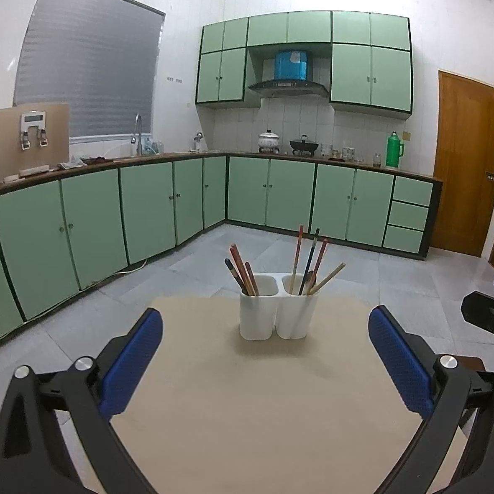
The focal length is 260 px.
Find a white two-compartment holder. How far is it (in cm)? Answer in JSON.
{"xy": [282, 309], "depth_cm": 46.2}
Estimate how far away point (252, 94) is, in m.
2.533
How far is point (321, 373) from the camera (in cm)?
41.2
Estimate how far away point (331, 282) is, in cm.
173.7
